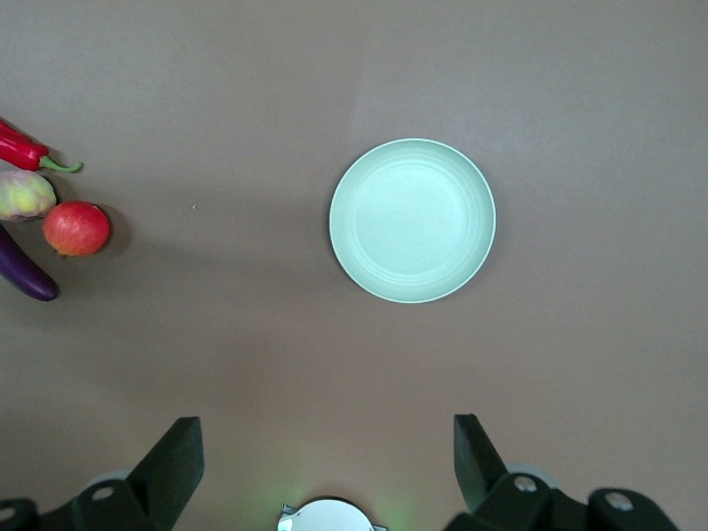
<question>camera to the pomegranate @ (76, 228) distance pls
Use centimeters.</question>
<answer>57.5</answer>
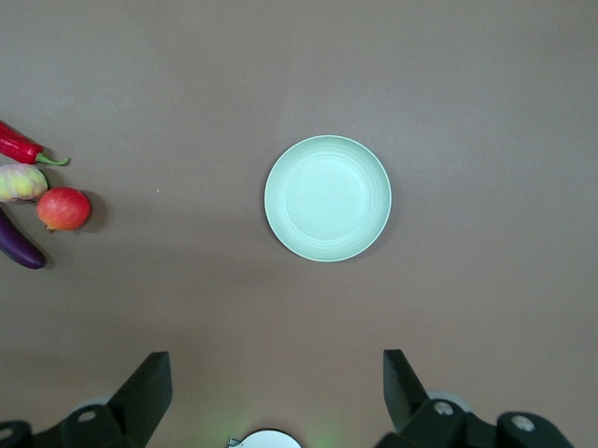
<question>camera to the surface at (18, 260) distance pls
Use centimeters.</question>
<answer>65.5</answer>
